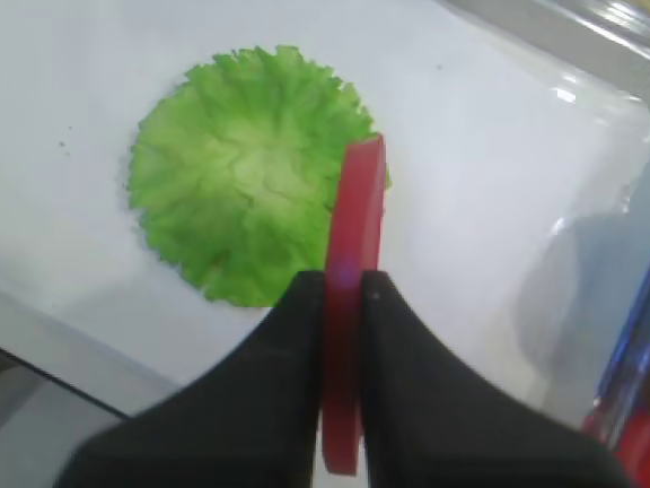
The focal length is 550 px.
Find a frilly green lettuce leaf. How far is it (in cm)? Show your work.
Position in the image: (244, 201)
Edge pixels: (195, 288), (291, 45)
Size in pixels = √((291 − 195)² + (288 − 45)²) = 261 px
Physical size ≈ 11.7 cm
Depth = focal length × physical size ÷ size in pixels = 550 × 11.7 ÷ 261 = 24.7 cm
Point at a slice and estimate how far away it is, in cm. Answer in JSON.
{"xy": [354, 229], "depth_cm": 11.5}
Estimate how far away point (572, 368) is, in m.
0.261
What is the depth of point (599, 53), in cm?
27.3
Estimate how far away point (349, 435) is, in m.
0.114
